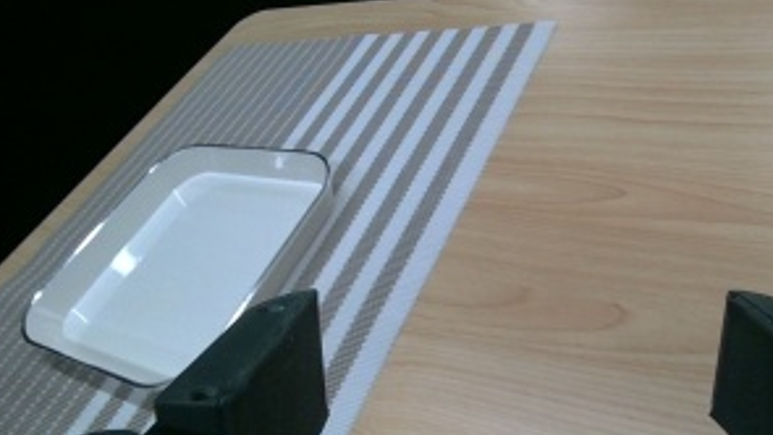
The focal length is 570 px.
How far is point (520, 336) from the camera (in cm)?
22.9
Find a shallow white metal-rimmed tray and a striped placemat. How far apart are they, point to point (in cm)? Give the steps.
Shallow white metal-rimmed tray: at (189, 255), depth ≈ 32.7 cm
Striped placemat: at (394, 100), depth ≈ 35.9 cm
Difference in the image plane ≈ 15.1 cm
Depth difference = 35.9 - 32.7 = 3.2 cm
Distance = √(difference in the image plane² + depth difference²) = √(15.1² + 3.2²) = 15.4 cm
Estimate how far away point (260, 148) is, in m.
0.345
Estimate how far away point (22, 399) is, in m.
0.298
